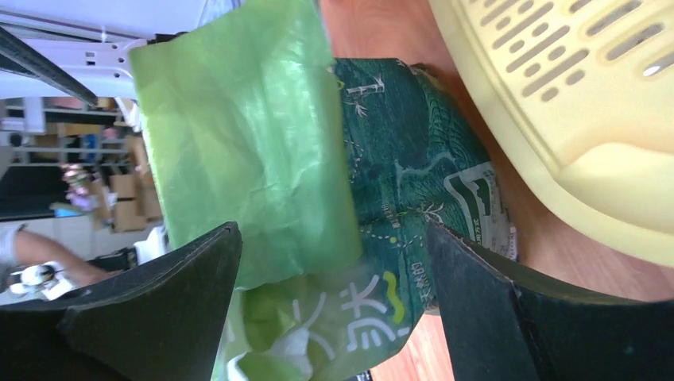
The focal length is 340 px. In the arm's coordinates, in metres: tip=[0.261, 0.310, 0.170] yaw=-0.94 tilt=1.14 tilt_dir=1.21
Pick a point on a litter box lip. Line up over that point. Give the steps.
Litter box lip: at (647, 244)
Spot straight below the gripper: (320, 229)
Error right in the image ≈ 0.097 m
Error up in the image ≈ -0.003 m
Image right, in the arm's axes = (cos(yaw), sin(yaw)) = (cos(-0.94), sin(-0.94)) = (0.590, -0.808)
Image up, in the arm's axes = (-sin(yaw), cos(yaw)) = (0.808, 0.590)
Move = error right × image right + error up × image up = 0.097 × (0.590, -0.808) + (-0.003) × (0.808, 0.590) = (0.055, -0.080) m
New position = tip + move = (0.261, 0.310) + (0.055, -0.080) = (0.316, 0.230) m
Length of the move = √(0.055² + (-0.080)²) = 0.097 m
Lined up before the move (within 0.02 m)? 0.097 ≥ 0.02, so no
